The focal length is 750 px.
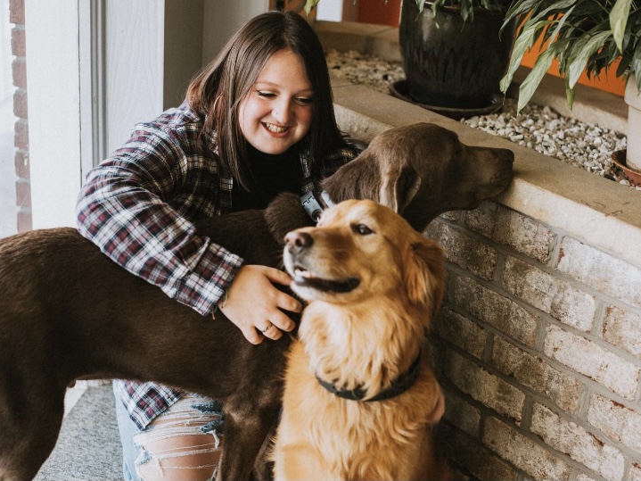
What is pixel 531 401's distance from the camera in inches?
81.3

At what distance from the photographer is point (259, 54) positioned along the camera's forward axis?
6.22ft

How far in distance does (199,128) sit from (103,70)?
639 millimetres

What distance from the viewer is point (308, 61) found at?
6.29ft

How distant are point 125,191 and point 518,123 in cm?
150

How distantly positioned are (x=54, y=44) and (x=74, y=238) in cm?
98

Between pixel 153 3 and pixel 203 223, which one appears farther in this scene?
pixel 153 3

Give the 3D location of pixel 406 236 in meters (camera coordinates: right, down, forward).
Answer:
(0.17, -0.01, 1.50)

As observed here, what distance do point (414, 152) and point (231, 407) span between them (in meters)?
0.78

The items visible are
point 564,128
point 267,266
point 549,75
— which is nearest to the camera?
point 267,266

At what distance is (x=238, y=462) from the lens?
71.8 inches

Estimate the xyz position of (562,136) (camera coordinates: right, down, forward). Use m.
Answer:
(0.81, -0.35, 2.53)

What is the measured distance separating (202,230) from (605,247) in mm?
949

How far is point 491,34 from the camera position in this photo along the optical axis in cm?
247

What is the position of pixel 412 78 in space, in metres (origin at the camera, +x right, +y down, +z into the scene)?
(0.33, -0.58, 2.67)

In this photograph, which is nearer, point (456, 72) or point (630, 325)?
point (630, 325)

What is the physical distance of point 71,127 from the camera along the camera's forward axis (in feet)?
8.19

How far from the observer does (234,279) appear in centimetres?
170

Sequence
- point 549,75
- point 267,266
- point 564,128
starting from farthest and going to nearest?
point 549,75, point 564,128, point 267,266

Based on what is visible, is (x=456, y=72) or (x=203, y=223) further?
(x=456, y=72)

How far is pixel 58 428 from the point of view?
5.36 ft

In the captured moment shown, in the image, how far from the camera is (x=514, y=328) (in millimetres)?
2052

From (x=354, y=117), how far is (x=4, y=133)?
1124mm
